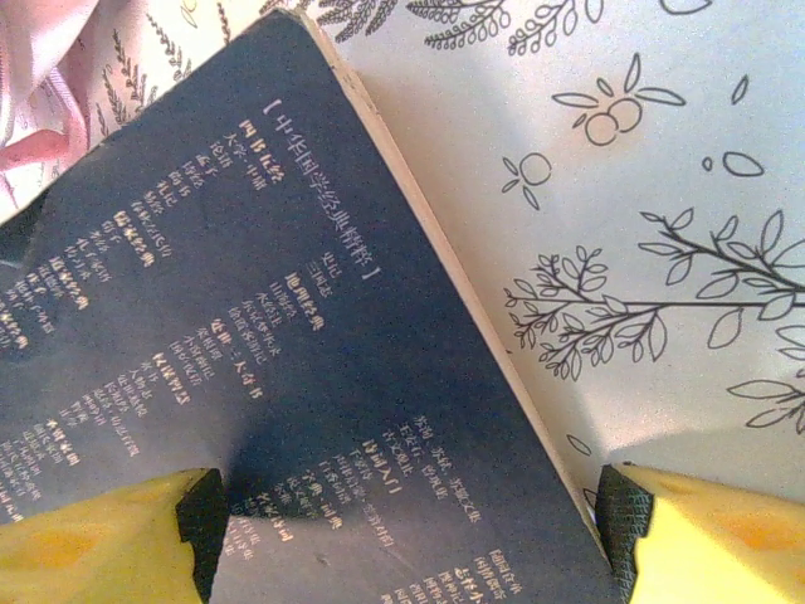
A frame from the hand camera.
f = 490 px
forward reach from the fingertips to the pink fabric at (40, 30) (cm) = 9.1
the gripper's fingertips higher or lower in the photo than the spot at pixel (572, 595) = higher
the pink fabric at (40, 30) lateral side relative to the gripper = left
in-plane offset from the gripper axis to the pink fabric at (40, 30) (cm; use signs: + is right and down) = (-10.5, -8.3)
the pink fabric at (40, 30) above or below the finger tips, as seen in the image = above
